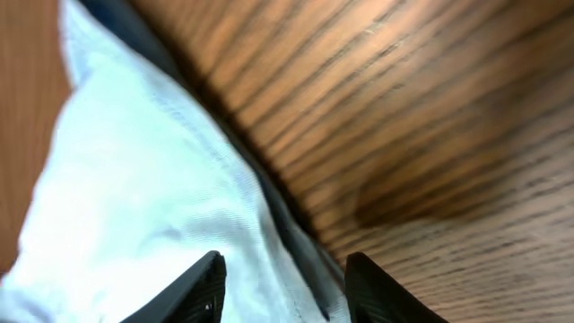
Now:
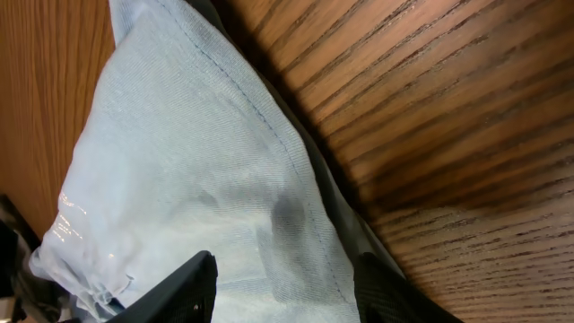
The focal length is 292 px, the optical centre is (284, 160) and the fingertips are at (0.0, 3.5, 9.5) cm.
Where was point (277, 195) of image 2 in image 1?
[237, 227]
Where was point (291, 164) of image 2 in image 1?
[247, 199]
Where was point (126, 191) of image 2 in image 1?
[90, 230]
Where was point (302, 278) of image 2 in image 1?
[266, 307]
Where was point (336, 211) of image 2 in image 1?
[293, 240]
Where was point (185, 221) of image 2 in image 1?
[153, 254]
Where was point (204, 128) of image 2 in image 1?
[166, 168]
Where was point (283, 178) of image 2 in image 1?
[242, 212]
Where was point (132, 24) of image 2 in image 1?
[89, 69]
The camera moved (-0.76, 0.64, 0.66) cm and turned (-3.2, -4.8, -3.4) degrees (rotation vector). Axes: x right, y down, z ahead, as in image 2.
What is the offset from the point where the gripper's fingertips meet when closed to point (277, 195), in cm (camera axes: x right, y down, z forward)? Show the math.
In image 1: (237, 227)
Lens distortion: small
Without the rotation = (237, 227) rotated by (3.2, 4.8, 3.4) degrees = (259, 207)
Disparity in x = 259 − 277 = -18 px
Pixels from centre = 259 − 284 = -25 px
Depth = (focal length × move right − pixels from centre × move ahead) ÷ disparity = (292 × (-0.76) − (-25) × 0.66) ÷ (-18) = (-221.92 − (-16.5)) ÷ (-18) = -205.42 ÷ (-18) = 11.4 cm
Right of the camera = (x − centre x) × depth ÷ focal length = (277 − 284) × 11.4 ÷ 292 = -0.3 cm
Down from the camera = (y − centre y) × depth ÷ focal length = (195 − 160) × 11.4 ÷ 292 = 1.4 cm
From the fingertips = (right, down, depth) − fingertips = (-0.3, 1.4, 11.4) − (0.0, 3.5, 9.5) = (-0.3, -2.1, 1.9) cm
Between the fingers? no
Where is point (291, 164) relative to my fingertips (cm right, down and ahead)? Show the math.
In image 1: (247, 199)
Lens distortion: small
Without the rotation = (247, 199) rotated by (3.2, 4.8, 3.4) degrees = (270, 181)
Disparity in x = 270 − 291 = -21 px
Pixels from centre = 270 − 284 = -14 px
Depth = (focal length × move right − pixels from centre × move ahead) ÷ disparity = (292 × (-0.76) − (-14) × 0.66) ÷ (-21) = (-221.92 − (-9.24)) ÷ (-21) = -212.68 ÷ (-21) = 10.1 cm
Right of the camera = (x − centre x) × depth ÷ focal length = (291 − 284) × 10.1 ÷ 292 = 0.2 cm
Down from the camera = (y − centre y) × depth ÷ focal length = (164 − 160) × 10.1 ÷ 292 = 0.1 cm
From the fingertips = (right, down, depth) − fingertips = (0.2, 0.1, 10.1) − (0.0, 3.5, 9.5) = (0.2, -3.4, 0.6) cm
Between the fingers? no
